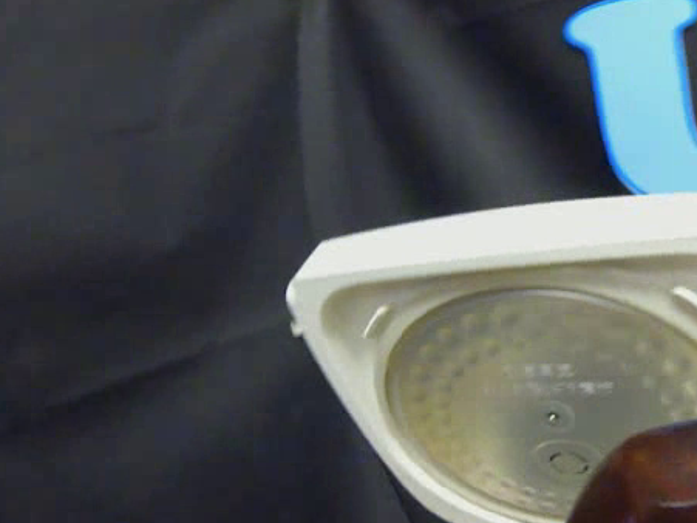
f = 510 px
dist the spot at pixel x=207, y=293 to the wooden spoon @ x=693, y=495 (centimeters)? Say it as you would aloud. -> ninety-three centimetres
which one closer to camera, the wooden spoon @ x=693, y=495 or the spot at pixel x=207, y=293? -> the wooden spoon @ x=693, y=495
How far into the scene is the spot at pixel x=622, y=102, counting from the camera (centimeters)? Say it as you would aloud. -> forty-four centimetres
